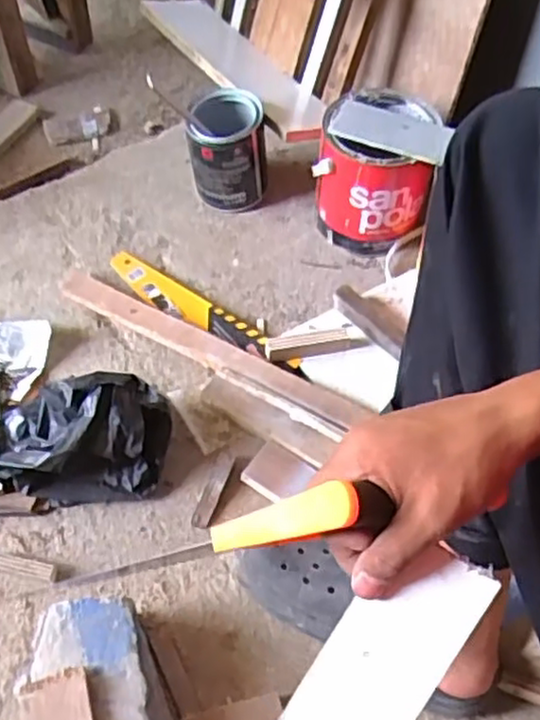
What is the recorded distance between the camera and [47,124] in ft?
3.993

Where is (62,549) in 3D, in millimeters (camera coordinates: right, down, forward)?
(-229, 211, 758)

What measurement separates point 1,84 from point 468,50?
31.57 inches

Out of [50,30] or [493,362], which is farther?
[50,30]

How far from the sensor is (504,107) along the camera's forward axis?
448 mm

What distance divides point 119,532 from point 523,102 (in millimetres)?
578

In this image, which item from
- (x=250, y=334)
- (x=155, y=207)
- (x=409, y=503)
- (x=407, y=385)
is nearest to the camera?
(x=409, y=503)

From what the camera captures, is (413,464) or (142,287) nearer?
(413,464)

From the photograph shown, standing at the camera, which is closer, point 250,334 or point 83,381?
point 83,381

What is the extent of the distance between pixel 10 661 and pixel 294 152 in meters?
0.806

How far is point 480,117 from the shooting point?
0.447 meters

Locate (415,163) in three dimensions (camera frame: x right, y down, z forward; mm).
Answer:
(180, -241, 913)

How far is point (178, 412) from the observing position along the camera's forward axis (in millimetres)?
853

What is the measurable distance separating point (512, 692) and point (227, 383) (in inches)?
17.41

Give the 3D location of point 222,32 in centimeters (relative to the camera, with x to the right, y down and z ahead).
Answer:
(-7.9, -52.9, 119.9)

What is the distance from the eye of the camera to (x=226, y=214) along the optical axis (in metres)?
1.050

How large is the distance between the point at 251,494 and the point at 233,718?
0.783 ft

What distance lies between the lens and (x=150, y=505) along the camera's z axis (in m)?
0.786

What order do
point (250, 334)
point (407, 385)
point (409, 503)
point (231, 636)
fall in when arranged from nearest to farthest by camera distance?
point (409, 503) → point (407, 385) → point (231, 636) → point (250, 334)

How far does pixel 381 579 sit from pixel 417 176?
677mm

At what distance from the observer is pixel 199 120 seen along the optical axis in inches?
39.76

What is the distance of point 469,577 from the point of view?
1.202ft

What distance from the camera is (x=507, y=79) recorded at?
1.087 metres
